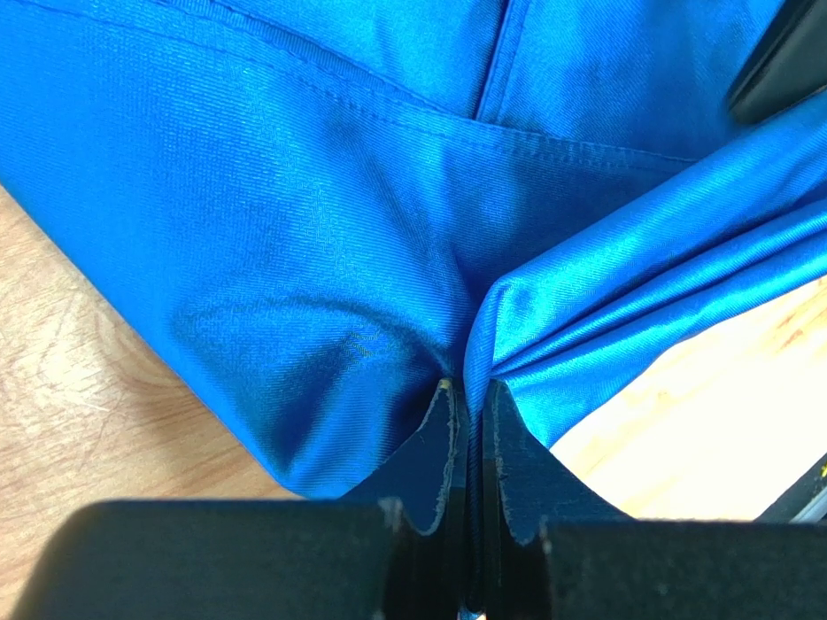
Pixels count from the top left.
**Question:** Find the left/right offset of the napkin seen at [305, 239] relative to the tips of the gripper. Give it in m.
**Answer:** left 0.039

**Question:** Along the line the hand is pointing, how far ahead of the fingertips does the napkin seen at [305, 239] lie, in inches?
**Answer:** 0.7

